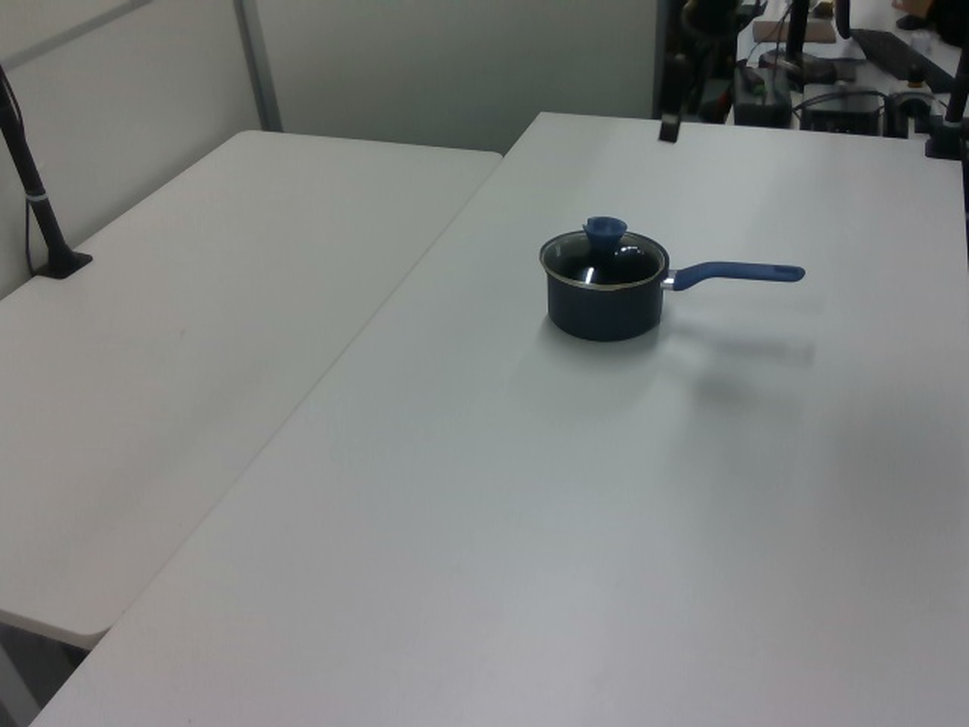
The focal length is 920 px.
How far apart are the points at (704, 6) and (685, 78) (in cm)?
7.4
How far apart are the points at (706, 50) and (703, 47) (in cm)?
1.1
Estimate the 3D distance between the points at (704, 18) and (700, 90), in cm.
13.3
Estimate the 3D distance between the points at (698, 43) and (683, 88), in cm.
5.2
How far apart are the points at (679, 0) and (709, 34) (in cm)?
4.8
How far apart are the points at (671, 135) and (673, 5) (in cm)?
13.9
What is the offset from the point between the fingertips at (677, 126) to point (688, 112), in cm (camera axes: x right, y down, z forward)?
1.9, -2.5, 3.1
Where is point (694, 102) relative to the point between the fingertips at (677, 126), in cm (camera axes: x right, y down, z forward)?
2.4, -3.5, 2.0
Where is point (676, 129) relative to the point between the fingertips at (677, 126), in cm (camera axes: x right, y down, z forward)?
-1.2, 1.6, -4.9
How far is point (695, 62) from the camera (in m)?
1.027
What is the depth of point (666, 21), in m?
1.020
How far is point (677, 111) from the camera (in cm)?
101.8
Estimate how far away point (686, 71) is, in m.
0.995
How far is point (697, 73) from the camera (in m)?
1.031
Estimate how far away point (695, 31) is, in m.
0.998
